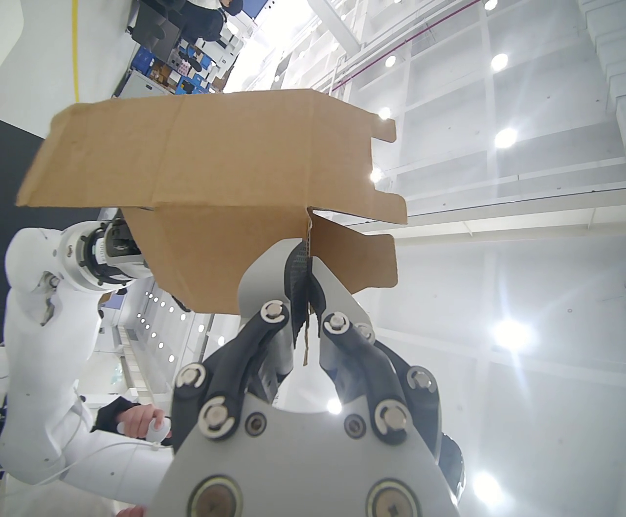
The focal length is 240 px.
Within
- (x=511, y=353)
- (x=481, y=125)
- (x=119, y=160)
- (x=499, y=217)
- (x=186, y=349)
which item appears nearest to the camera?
(x=119, y=160)

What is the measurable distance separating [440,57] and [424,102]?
1.678 m

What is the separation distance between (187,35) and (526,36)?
28.254ft

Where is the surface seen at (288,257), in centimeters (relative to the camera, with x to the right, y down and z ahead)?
(-0.7, -0.2, 10.2)

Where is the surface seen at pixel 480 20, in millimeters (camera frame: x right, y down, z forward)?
(5471, -7549, 6411)

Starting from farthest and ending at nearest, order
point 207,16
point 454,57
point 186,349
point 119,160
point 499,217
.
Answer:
1. point 186,349
2. point 454,57
3. point 499,217
4. point 207,16
5. point 119,160

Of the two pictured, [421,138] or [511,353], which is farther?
[421,138]

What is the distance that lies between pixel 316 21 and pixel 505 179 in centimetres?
843.0

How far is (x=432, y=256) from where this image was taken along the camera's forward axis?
6.389 m

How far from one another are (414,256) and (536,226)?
9.184 feet

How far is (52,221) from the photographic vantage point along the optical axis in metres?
0.772

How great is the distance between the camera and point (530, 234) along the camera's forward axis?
466.8 centimetres

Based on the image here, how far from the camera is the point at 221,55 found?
366.4 centimetres

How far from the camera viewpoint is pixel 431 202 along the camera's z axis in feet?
21.464

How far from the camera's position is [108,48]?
9.106 ft

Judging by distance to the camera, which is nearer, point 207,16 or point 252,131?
point 252,131

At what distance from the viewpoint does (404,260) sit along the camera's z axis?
692.1 cm

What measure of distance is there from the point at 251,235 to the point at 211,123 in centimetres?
7.6

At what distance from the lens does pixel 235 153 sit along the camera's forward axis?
139 millimetres

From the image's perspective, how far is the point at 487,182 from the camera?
5663 millimetres

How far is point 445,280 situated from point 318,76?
9407 mm

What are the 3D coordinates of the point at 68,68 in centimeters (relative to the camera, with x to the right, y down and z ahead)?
(-233.5, -189.9, 200.4)

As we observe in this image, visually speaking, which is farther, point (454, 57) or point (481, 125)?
point (454, 57)
